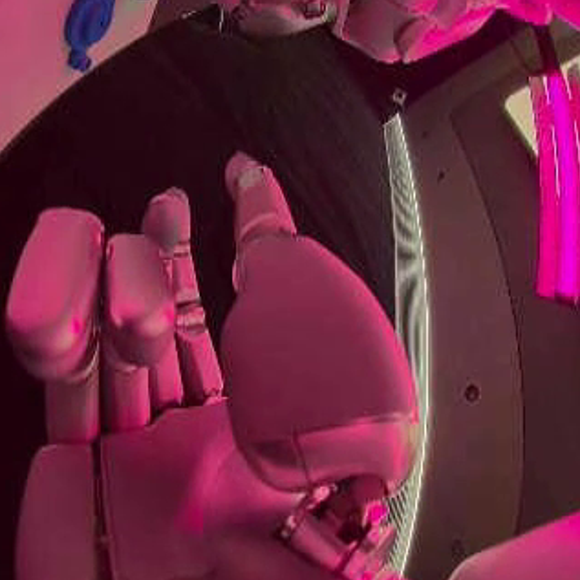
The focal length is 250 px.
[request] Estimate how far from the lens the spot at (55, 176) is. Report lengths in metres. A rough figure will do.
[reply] 0.4
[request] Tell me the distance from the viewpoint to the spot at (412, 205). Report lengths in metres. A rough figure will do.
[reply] 2.2
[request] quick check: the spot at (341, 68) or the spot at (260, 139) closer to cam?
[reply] spot at (260, 139)
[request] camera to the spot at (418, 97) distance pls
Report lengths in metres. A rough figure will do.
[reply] 2.4
